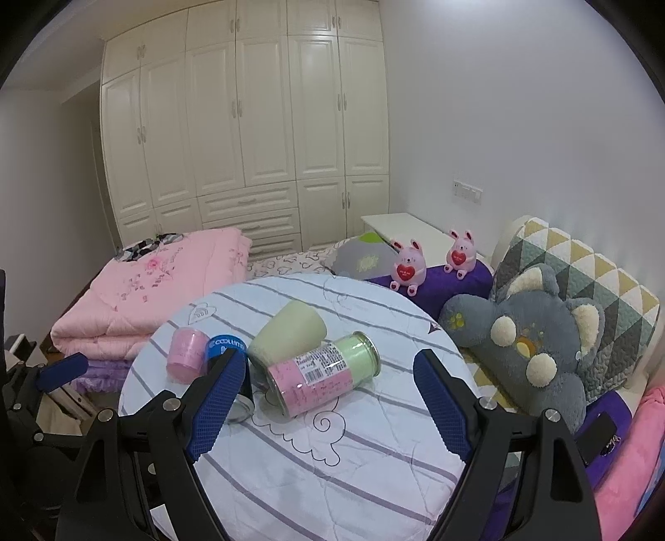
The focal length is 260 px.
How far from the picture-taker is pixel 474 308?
2.273 feet

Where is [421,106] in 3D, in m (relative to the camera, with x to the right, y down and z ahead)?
(0.589, -1.130, 1.250)

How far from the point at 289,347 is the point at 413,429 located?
7.21 inches

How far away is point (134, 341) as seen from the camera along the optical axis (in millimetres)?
702

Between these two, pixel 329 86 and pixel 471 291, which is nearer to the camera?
pixel 471 291

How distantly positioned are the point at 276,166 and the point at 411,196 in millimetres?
992

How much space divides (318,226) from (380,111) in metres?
1.07

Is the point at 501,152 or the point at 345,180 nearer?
the point at 501,152

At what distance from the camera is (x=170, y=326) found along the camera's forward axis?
1.389ft

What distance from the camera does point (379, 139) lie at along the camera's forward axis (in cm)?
175.7

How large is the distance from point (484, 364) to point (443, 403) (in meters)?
0.76

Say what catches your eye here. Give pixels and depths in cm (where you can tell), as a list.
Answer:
- pale green cup [289, 335]: 32.4 cm
- grey plush bear [536, 341]: 49.5 cm
- patterned cushion [582, 271]
- round striped table [333, 458]: 22.6 cm
- small pink cup [187, 354]: 30.3 cm

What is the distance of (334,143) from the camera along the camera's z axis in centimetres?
170.7

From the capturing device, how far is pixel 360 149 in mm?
1769

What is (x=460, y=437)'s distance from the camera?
0.211ft

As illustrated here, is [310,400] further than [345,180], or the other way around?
[345,180]

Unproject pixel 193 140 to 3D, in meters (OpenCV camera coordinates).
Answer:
(-0.953, -1.022, 1.419)

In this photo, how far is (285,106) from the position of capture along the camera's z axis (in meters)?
1.48
